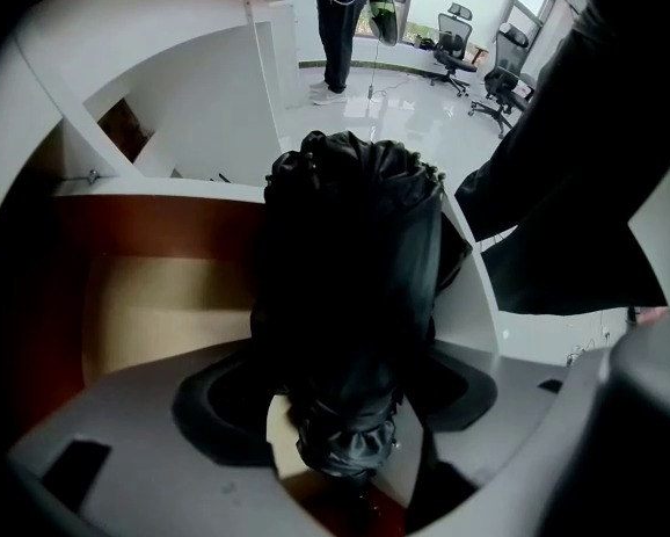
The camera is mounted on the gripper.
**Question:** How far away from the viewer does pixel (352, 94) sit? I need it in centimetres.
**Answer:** 112.9cm

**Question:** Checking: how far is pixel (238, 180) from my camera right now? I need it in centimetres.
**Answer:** 59.0cm

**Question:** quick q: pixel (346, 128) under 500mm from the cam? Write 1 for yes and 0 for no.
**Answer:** 0

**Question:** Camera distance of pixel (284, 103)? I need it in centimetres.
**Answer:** 98.1cm

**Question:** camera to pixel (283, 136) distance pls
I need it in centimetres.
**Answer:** 88.2cm

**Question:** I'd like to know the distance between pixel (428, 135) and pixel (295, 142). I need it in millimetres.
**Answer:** 1045mm

